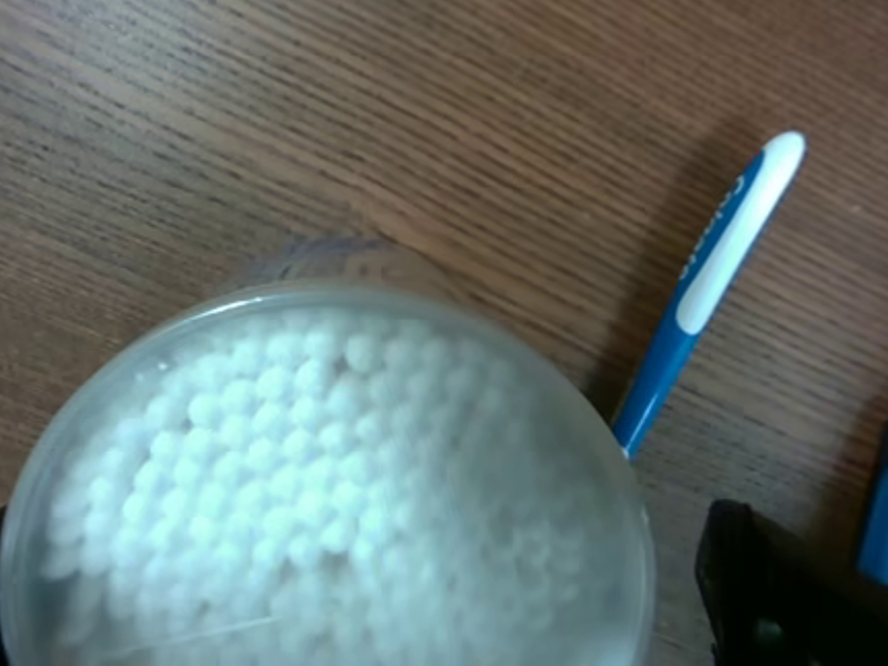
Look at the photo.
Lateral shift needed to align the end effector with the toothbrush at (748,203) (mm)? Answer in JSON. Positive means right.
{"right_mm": 81}
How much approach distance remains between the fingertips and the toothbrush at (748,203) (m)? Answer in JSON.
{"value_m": 0.07}
